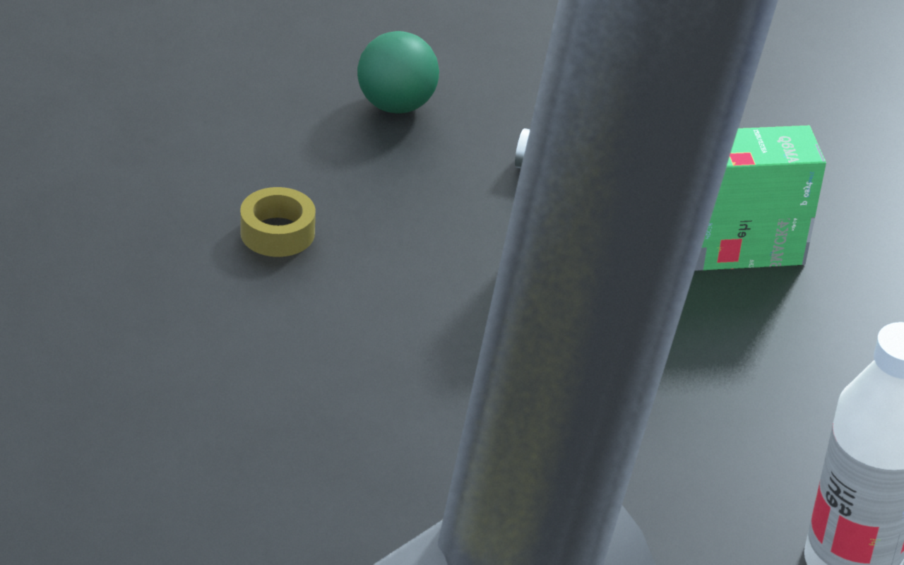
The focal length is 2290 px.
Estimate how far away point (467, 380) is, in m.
1.395
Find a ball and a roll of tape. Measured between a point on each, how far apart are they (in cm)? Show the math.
Ball: at (397, 72), depth ~ 156.0 cm
Roll of tape: at (273, 234), depth ~ 146.2 cm
Offset across the image ~ 13.6 cm
Depth offset = 156.0 - 146.2 = 9.8 cm
Distance = sqrt(offset across the image**2 + depth offset**2) = sqrt(13.6**2 + 9.8**2) = 16.8 cm
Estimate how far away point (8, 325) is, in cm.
140.9
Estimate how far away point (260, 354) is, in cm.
140.2
